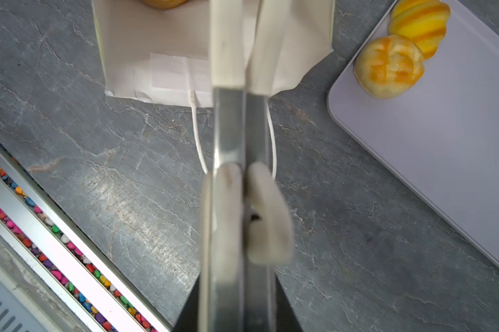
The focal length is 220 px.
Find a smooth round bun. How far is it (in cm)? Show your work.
Position in the image: (388, 67)
Edge pixels: (367, 44), (410, 87)
Span in the image = √((410 − 367)² + (87 − 44)²) = 61 px
True span ≈ 7.6 cm
Distance from the camera = focal length × true span ÷ span in the image = 220 × 7.6 ÷ 61 = 27.4 cm
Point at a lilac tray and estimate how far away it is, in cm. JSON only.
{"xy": [461, 135], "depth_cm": 32.8}
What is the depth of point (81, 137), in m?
0.282
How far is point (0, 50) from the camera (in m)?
0.286
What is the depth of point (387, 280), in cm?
29.7
